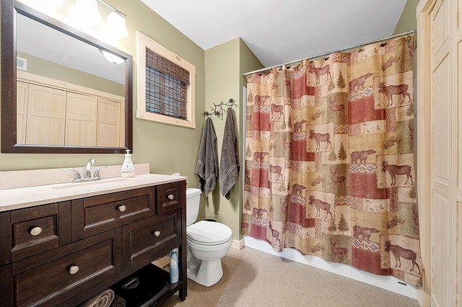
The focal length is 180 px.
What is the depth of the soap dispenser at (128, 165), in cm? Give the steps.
Opposite edges: (128, 149), (127, 177)
Actual size: about 21.4 cm
Size in the image = sqrt((128 - 127)^2 + (177 - 149)^2) = 28 px
Distance = focal length * actual size / size in the image = 180 * 21.4 / 28 = 137.6 cm
